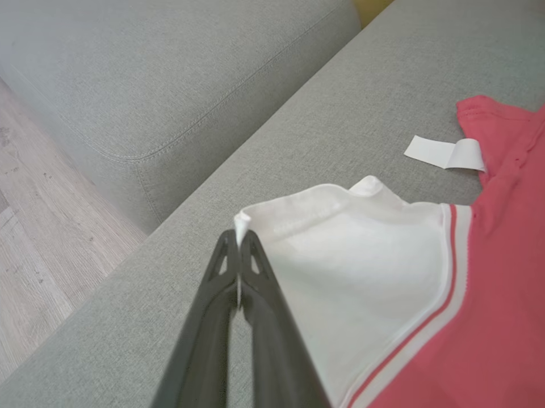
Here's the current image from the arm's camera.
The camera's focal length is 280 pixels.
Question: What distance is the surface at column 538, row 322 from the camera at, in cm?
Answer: 18.5

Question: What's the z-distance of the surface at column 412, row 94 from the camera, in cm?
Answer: 30.6

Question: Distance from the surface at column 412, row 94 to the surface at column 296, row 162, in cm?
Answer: 14.2

